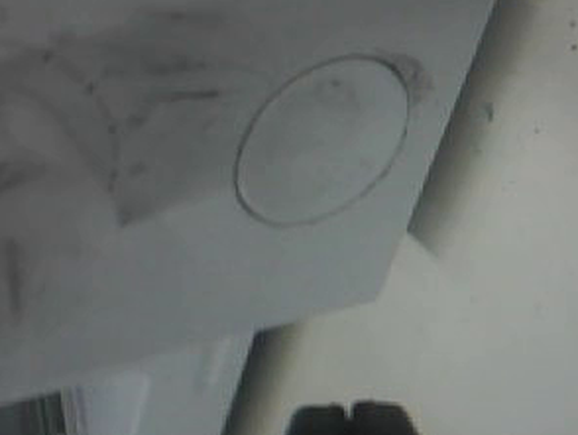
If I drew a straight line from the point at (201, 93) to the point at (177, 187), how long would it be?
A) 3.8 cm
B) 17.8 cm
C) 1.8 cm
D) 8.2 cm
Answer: C)
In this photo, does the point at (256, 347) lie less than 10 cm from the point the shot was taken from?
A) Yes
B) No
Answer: B)
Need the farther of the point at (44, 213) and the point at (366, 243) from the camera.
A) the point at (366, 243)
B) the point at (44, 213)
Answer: A)
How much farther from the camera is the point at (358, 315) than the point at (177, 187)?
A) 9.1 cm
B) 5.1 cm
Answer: A)
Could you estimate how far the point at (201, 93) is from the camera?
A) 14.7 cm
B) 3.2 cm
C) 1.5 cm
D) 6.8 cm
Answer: A)
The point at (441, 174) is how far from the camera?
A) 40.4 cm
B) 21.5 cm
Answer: B)
